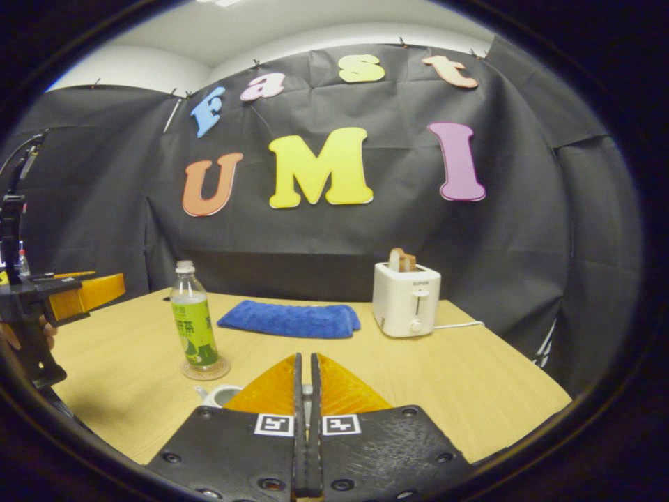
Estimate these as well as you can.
From the camera's point of view, is the folded blue towel located at (287,319) more than 1 meter away? Return a boolean.
Answer:
false
From the camera, how far is point (481,309), in metres?
Answer:
0.638 meters
Give me the depth of the white toaster located at (406,300). Use metres.
Answer:
0.464 meters
Tell me the distance from the viewpoint to point (314,107). Use metres.
Answer:
0.742 meters
